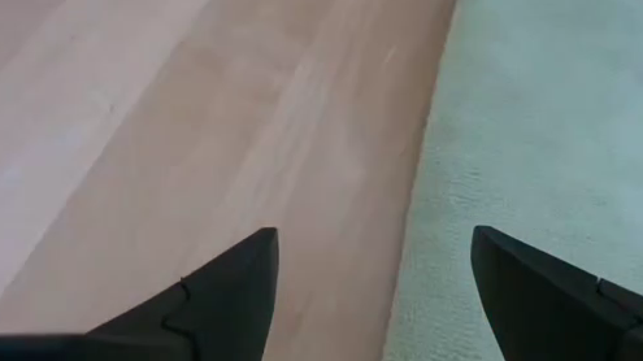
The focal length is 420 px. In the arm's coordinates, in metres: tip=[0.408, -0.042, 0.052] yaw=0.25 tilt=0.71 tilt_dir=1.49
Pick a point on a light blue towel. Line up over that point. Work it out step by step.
Light blue towel: pixel (589, 144)
Going straight down, the gripper lands at: (327, 270)
Error right in the image ≈ 0.117 m
Error up in the image ≈ 0.056 m
Image right, in the arm's axes = (cos(yaw), sin(yaw)) = (cos(0.25), sin(0.25)) = (0.969, 0.247)
Image up, in the arm's axes = (-sin(yaw), cos(yaw)) = (-0.247, 0.969)
Move = error right · image right + error up · image up = 0.117 · (0.969, 0.247) + 0.056 · (-0.247, 0.969) = (0.100, 0.083) m
Goal = tip + move = (0.408, -0.042) + (0.100, 0.083) = (0.508, 0.041) m
Distance to move = √(0.100² + 0.083²) = 0.130 m
Lined up to begin with (within 0.02 m)? 0.130 ≥ 0.02, so no
